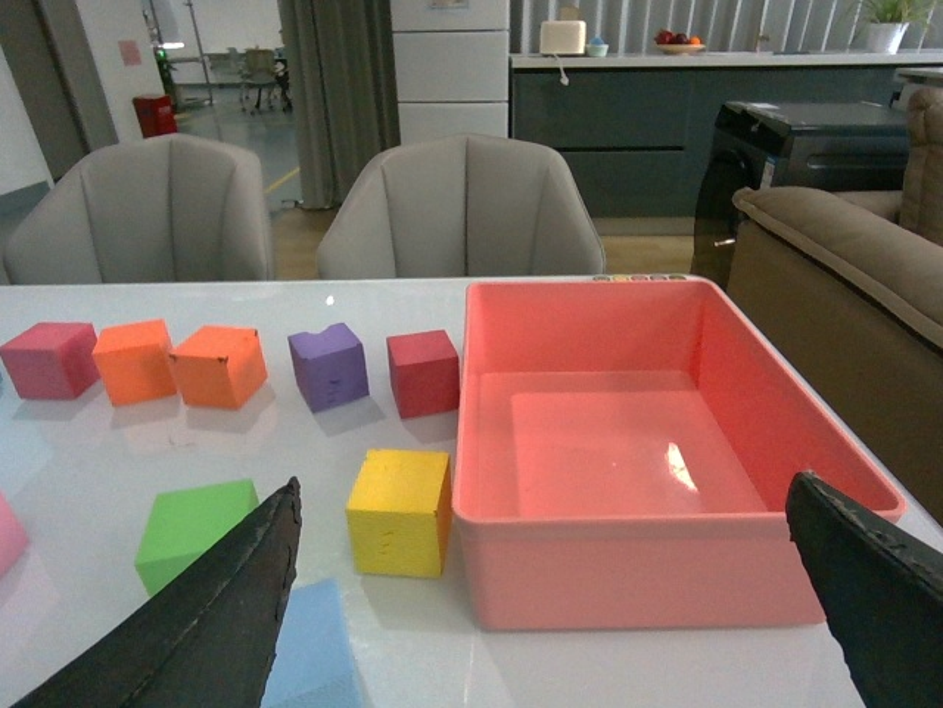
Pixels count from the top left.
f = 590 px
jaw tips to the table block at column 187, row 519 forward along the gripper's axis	19 centimetres
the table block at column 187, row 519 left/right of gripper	left
